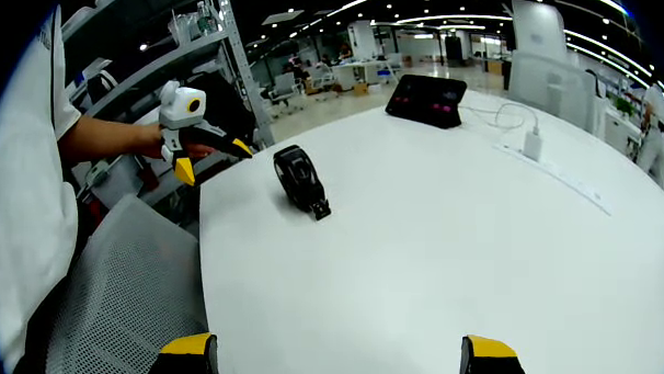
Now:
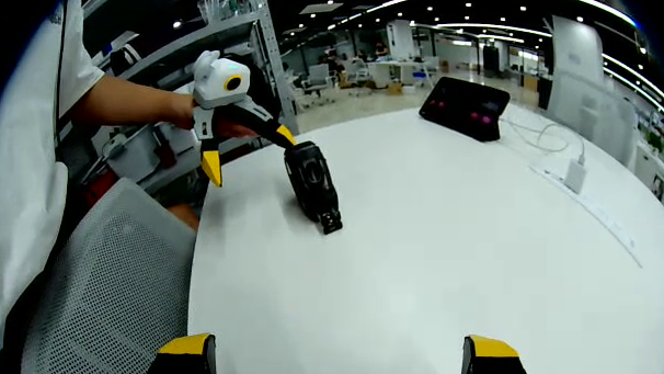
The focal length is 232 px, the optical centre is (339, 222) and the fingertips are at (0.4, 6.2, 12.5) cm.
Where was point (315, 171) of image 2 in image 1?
[303, 168]
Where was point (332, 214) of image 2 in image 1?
[321, 203]
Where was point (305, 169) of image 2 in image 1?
[294, 167]
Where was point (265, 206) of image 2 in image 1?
[260, 205]
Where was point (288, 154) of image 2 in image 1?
[277, 157]
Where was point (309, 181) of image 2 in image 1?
[299, 177]
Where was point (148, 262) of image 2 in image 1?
[158, 267]
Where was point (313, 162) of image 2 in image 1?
[301, 161]
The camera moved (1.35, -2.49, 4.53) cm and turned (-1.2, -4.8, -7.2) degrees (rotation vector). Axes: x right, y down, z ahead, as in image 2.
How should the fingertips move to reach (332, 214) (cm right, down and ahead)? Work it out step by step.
In image 1: (321, 203)
Lens distortion: small
Without the rotation = (321, 203) rotated by (1.2, 4.8, 7.2) degrees = (343, 197)
Shift in y = 197 - 214 = -17 px
Pixels from centre = 197 - 222 = -25 px
Depth = (focal length * move down - pixels from centre * move ahead) / shift = (232 * (-2.49) - (-25) * 4.53) / (-17) = (-577.68 - (-113.25)) / (-17) = -464.43 / (-17) = 27.3 cm
Right of the camera = (x - centre x) * depth / focal length = (332 - 339) * 27.3 / 232 = -0.8 cm
Down from the camera = (y - centre y) * depth / focal length = (214 - 222) * 27.3 / 232 = -0.9 cm
Offset = (right, down, depth) - fingertips = (-0.8, -0.9, 27.3) - (0.4, 6.2, 12.5) = (-1.2, -7.1, 14.8) cm
Would closing now pinch that exact spot? no
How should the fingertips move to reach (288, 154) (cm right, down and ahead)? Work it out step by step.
In image 1: (277, 157)
Lens distortion: small
Without the rotation = (277, 157) rotated by (1.2, 4.8, 7.2) degrees = (306, 147)
Shift in x = 306 - 288 = 18 px
Pixels from centre = 306 - 339 = -33 px
Depth = (focal length * move right - pixels from centre * move ahead) / shift = (232 * 1.35 - (-33) * 4.53) / 18 = (313.2 - (-149.49)) / 18 = 462.69 / 18 = 25.7 cm
Right of the camera ~ -5.9 cm
Down from the camera ~ -8.0 cm
Offset = (right, down, depth) - fingertips = (-5.9, -8.0, 25.7) - (0.4, 6.2, 12.5) = (-6.3, -14.2, 13.2) cm
Would closing now pinch that exact spot? no
